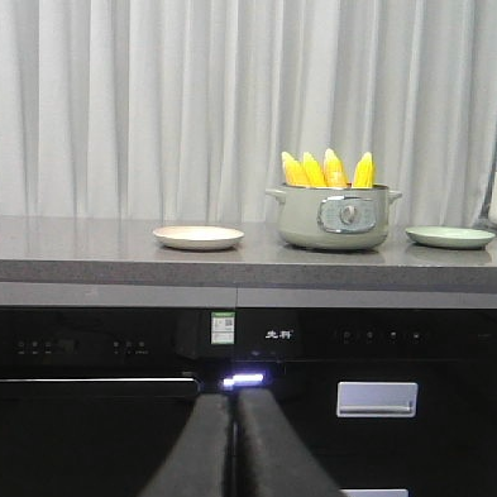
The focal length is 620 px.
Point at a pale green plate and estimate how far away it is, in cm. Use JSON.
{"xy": [449, 234], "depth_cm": 152.9}
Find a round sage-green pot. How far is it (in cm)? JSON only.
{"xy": [335, 218], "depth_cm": 126.9}
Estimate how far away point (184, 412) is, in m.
1.229
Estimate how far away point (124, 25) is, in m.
1.692
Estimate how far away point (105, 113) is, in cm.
171.6
